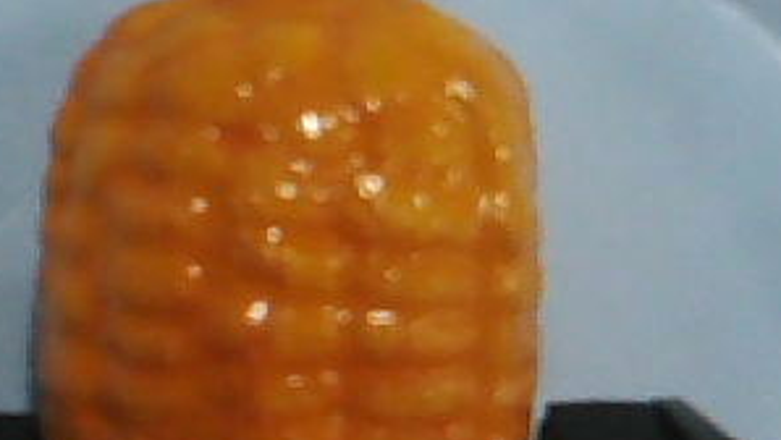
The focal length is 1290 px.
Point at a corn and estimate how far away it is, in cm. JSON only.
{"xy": [289, 318], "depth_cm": 9.5}
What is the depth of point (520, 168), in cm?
10.5
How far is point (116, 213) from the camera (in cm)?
9.9
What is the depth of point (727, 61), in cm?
13.5
